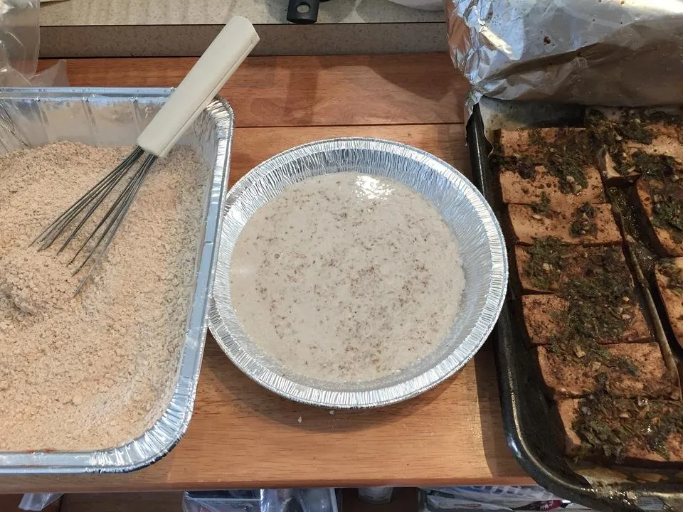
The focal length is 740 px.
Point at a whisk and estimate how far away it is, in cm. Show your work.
Position in the image: (151, 148)
Edges: (57, 253), (249, 23)
Size in pixels = √((249 - 57)² + (253 - 23)²) = 300 px
Actual size ≈ 22.8 cm
Distance = focal length × actual size / size in pixels = 740 × 22.8 / 300 = 56.2 cm
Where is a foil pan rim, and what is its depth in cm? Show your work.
Position in the image: (400, 387)
Edges: (268, 389), (473, 186)
Size in pixels = √((473 - 268)² + (389 - 186)²) = 289 px
Actual size ≈ 20.5 cm
Distance = focal length × actual size / size in pixels = 740 × 20.5 / 289 = 52.5 cm
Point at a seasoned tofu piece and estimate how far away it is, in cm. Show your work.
Position in the image: (605, 370)
Edges: (539, 367), (670, 372)
Size in pixels = √((670 - 539)² + (372 - 367)²) = 131 px
Actual size ≈ 9.5 cm
Distance = focal length × actual size / size in pixels = 740 × 9.5 / 131 = 53.7 cm
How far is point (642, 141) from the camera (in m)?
0.644
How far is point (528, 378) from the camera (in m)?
0.547
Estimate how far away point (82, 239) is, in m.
0.561
